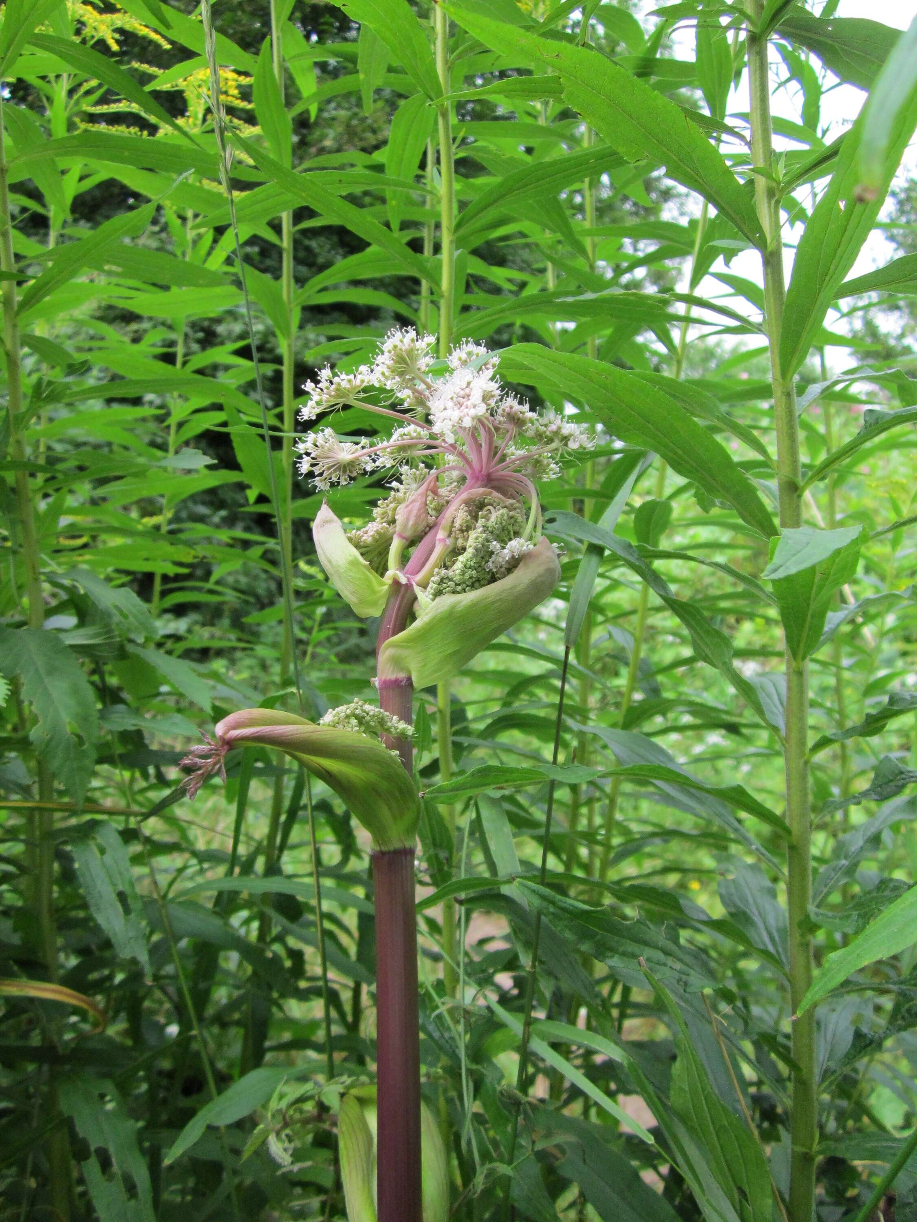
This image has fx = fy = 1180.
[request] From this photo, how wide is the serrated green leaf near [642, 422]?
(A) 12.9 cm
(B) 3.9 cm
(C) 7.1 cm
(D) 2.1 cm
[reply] (D)
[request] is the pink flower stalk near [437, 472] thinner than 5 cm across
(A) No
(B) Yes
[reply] (A)
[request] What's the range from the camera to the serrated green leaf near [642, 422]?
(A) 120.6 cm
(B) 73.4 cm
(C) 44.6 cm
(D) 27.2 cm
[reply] (C)
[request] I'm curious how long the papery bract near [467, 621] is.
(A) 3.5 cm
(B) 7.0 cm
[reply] (B)
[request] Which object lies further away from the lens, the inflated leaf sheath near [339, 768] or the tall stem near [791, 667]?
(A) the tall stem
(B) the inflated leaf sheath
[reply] (A)
